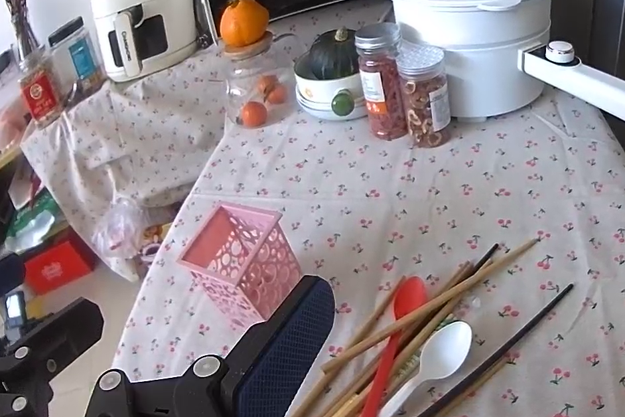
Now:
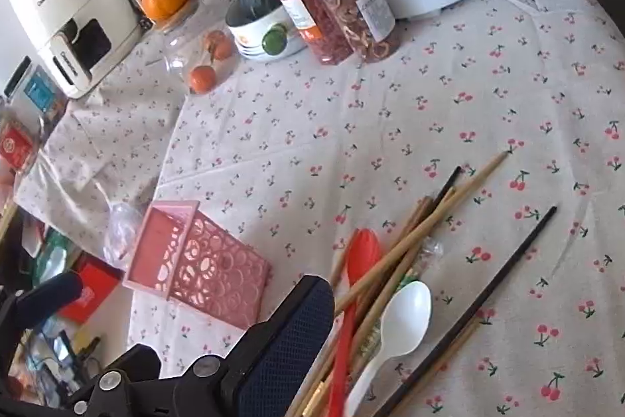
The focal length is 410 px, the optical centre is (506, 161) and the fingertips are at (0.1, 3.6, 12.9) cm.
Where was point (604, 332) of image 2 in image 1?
[605, 377]
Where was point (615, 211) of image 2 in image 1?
[618, 293]
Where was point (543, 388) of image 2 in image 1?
[555, 415]
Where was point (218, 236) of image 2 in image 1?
[283, 249]
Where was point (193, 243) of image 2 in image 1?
[266, 248]
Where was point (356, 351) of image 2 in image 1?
[395, 372]
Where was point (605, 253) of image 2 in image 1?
[609, 322]
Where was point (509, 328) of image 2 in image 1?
[530, 368]
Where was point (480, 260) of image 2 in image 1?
[510, 316]
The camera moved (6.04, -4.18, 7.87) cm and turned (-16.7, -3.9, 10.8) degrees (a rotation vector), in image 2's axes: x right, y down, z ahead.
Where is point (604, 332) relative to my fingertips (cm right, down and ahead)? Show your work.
Same point in image 1: (605, 377)
Lens distortion: too large to triangulate
Estimated depth ≈ 23.3 cm
Right of the camera ≈ 6.0 cm
Down from the camera ≈ 10.6 cm
From the fingertips = (right, down, depth) − fingertips = (6.0, 10.6, 23.3) − (0.1, 3.6, 12.9) = (5.9, 7.0, 10.4) cm
Between the fingers? no
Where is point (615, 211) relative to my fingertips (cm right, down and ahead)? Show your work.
Same point in image 1: (618, 293)
Lens distortion: too large to triangulate
Estimated depth ≈ 28.0 cm
Right of the camera ≈ 7.7 cm
Down from the camera ≈ 3.5 cm
From the fingertips = (right, down, depth) − fingertips = (7.7, 3.5, 28.0) − (0.1, 3.6, 12.9) = (7.6, -0.1, 15.1) cm
Between the fingers? no
